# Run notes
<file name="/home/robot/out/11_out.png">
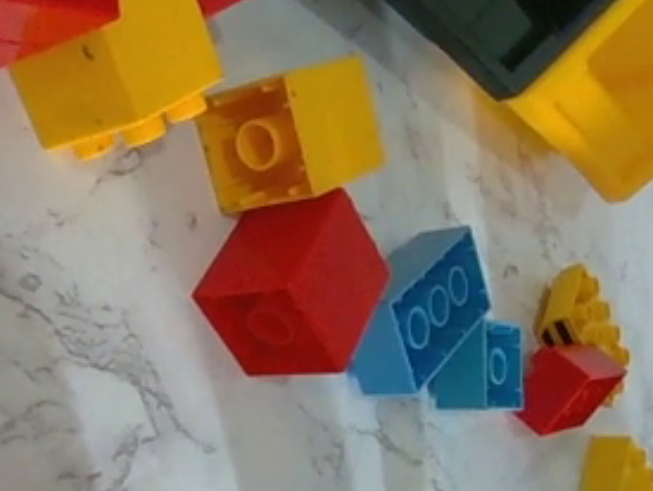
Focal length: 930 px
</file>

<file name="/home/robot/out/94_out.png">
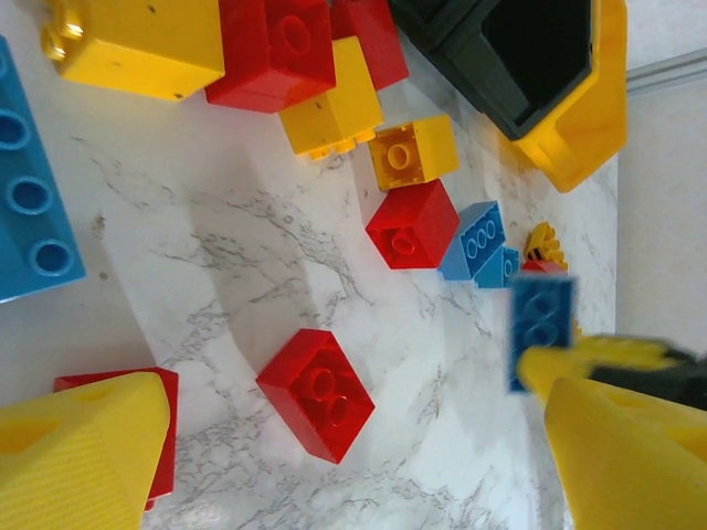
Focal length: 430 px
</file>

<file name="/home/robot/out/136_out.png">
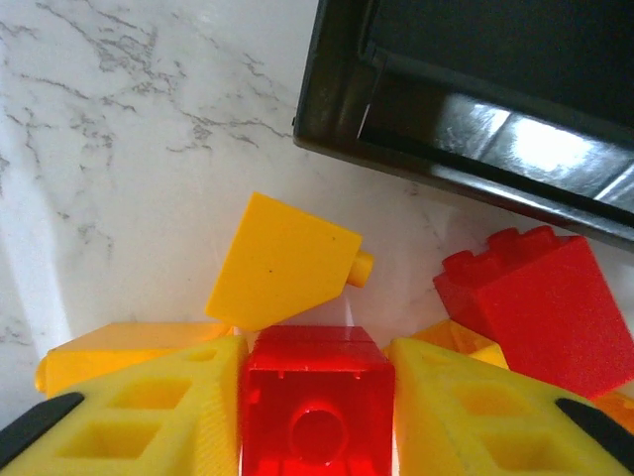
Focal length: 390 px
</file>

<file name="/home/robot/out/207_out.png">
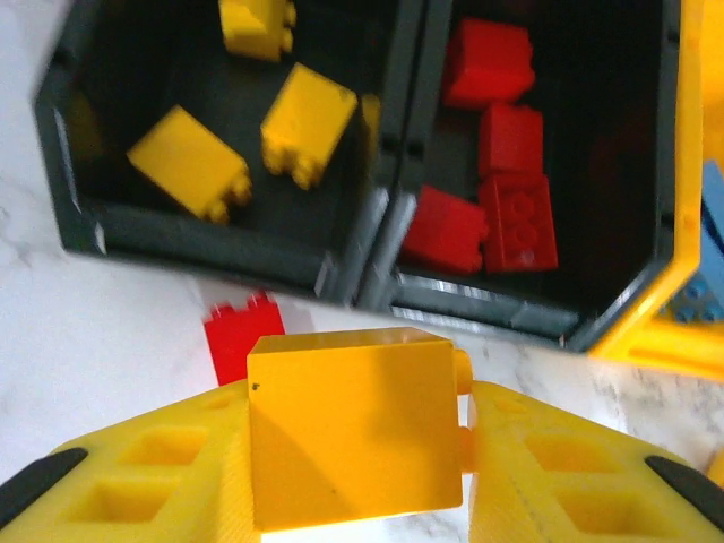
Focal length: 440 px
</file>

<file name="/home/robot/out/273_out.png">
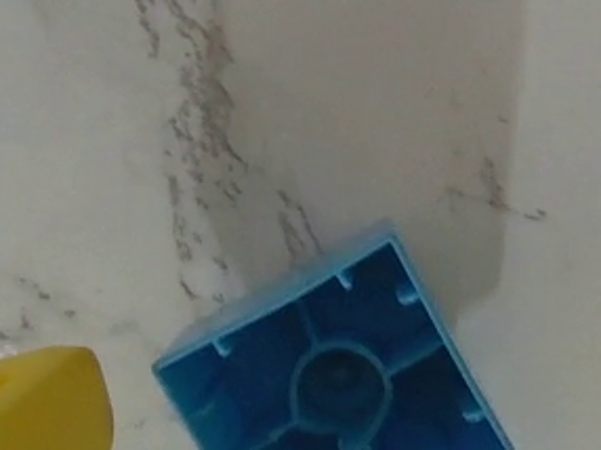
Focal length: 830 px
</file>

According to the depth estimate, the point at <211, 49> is 118 mm from the camera.
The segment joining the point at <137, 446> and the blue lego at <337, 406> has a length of 34 mm.
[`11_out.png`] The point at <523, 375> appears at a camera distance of 393 mm.
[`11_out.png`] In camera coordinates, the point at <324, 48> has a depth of 309 mm.
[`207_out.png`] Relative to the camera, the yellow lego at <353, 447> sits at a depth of 82 mm.
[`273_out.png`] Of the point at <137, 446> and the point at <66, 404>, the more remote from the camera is the point at <137, 446>.
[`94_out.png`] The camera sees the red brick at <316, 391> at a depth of 178 mm.
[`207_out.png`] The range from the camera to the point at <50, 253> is 204 mm.
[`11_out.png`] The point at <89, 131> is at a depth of 197 mm.
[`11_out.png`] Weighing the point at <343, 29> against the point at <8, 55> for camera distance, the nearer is the point at <8, 55>.
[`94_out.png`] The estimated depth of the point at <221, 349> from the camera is 169 mm.
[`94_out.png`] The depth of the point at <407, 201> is 233 mm.
